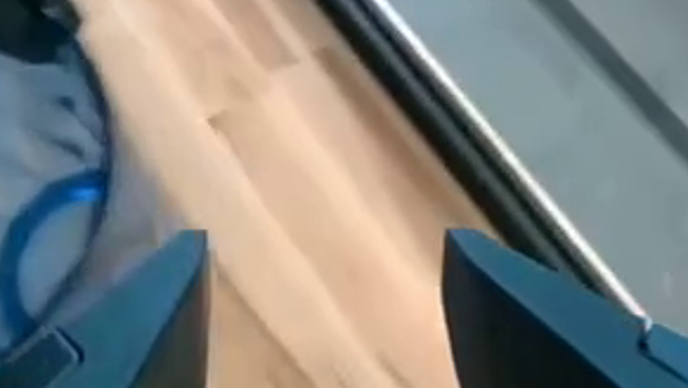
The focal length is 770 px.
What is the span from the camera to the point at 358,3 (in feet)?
1.421

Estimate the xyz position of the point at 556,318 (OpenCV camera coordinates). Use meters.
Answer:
(0.021, 0.012, 0.081)

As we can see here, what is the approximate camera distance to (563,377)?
7.8 cm

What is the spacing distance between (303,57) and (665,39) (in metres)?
1.696

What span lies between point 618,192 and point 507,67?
34.9 cm

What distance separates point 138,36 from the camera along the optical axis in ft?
1.279

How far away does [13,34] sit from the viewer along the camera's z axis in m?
0.140

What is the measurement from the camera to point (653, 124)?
5.806 feet

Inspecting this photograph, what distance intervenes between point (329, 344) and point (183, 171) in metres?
0.106

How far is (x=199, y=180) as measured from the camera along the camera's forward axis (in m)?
0.367

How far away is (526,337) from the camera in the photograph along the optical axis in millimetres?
85

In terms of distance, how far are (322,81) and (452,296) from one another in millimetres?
317

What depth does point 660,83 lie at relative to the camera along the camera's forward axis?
5.997 ft

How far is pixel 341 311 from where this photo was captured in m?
0.361

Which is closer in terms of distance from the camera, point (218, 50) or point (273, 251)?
point (273, 251)

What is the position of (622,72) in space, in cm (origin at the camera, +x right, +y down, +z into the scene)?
(63.1, -28.0, 180.8)

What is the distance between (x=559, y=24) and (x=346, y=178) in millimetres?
1548

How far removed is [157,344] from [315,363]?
281 mm

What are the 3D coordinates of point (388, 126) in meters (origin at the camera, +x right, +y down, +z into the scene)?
(0.023, -0.036, 0.414)

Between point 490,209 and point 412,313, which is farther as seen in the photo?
point 490,209
